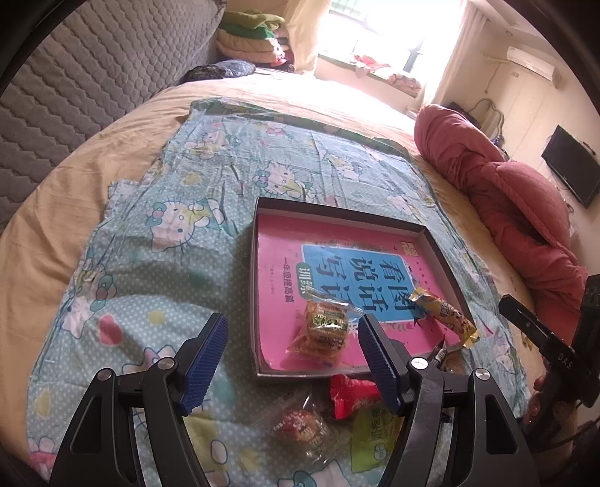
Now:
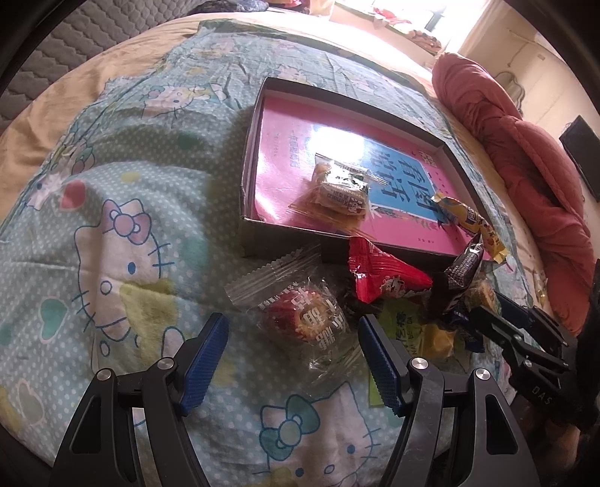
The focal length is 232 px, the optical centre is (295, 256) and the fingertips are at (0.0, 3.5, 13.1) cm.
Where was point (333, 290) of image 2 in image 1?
[320, 409]
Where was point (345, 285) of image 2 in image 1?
[329, 404]
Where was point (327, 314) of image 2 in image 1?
[316, 429]
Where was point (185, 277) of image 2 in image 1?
[220, 408]
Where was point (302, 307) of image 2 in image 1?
[299, 428]
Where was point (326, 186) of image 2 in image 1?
[314, 332]
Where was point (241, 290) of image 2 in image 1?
[259, 413]
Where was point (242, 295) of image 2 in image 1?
[260, 416]
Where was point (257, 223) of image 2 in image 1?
[266, 376]
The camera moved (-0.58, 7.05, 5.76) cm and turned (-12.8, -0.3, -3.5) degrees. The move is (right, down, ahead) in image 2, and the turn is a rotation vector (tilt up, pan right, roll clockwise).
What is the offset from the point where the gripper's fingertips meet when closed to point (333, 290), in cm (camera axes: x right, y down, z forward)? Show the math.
Match in image 1: (320, 409)
Lens distortion: too large to triangulate
Depth ≈ 12.9 cm
Right of the camera = (x - centre x) * depth / focal length = (333 - 295) * 12.9 / 232 = 2.1 cm
Down from the camera = (y - centre y) * depth / focal length = (290 - 256) * 12.9 / 232 = 1.9 cm
From the fingertips = (right, down, depth) - fingertips = (2.1, 1.9, 12.9) - (0.0, 3.5, 13.1) = (2.1, -1.6, -0.2) cm
If I closed now, would that point be between the fingertips? maybe
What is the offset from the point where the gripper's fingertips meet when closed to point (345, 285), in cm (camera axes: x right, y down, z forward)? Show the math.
Match in image 1: (329, 404)
Lens distortion: too large to triangulate
Depth ≈ 13.6 cm
Right of the camera = (x - centre x) * depth / focal length = (345 - 295) * 13.6 / 232 = 2.9 cm
Down from the camera = (y - centre y) * depth / focal length = (285 - 256) * 13.6 / 232 = 1.7 cm
From the fingertips = (right, down, depth) - fingertips = (2.9, 1.7, 13.6) - (0.0, 3.5, 13.1) = (2.9, -1.8, 0.5) cm
If I closed now, would that point be between the fingertips? maybe
